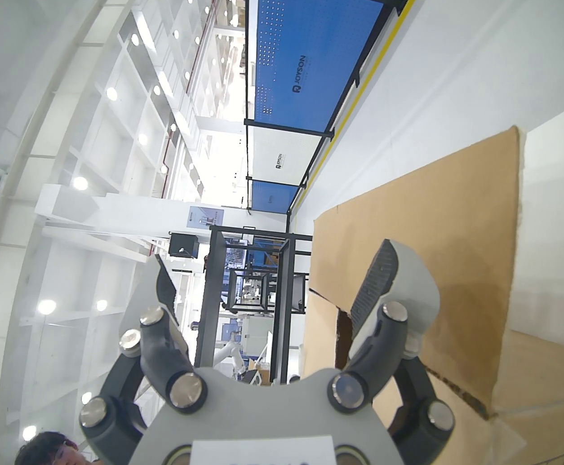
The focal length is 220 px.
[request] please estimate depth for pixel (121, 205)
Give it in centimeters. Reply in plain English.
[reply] Close to 410.8 centimetres.
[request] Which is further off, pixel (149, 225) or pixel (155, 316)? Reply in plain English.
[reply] Pixel (149, 225) is further away.
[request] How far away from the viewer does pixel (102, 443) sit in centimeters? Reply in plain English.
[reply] Depth: 5.4 centimetres.
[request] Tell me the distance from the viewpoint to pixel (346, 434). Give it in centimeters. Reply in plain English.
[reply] Around 5.0 centimetres.
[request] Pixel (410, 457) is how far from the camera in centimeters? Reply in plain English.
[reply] 5.6 centimetres.
